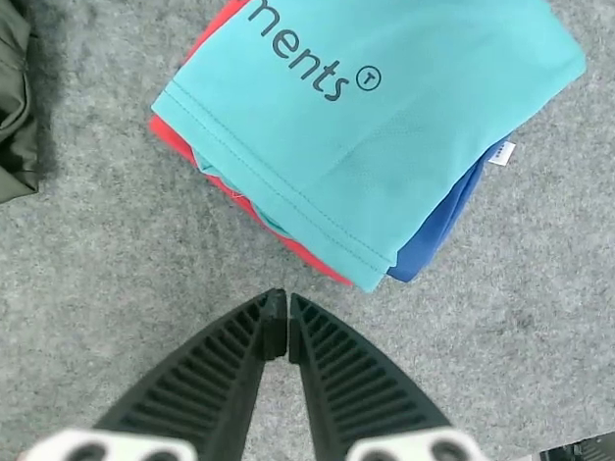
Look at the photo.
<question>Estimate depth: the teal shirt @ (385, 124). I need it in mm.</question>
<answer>205 mm</answer>
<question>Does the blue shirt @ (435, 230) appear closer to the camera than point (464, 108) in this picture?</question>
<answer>No</answer>
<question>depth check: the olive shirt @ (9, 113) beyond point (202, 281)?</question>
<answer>No</answer>
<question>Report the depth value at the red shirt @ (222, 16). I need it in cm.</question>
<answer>22.0 cm</answer>
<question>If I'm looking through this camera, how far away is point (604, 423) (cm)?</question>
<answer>32.8 cm</answer>
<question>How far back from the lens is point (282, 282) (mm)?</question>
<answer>274 mm</answer>
